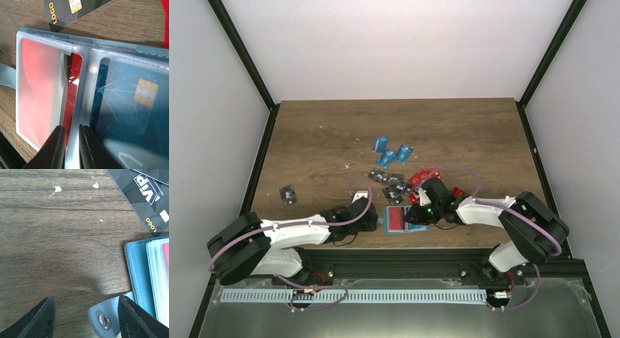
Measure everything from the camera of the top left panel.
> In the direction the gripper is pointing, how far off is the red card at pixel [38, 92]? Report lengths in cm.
2.0 centimeters.
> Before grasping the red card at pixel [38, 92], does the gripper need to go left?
Yes.
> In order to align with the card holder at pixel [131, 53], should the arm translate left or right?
Right.
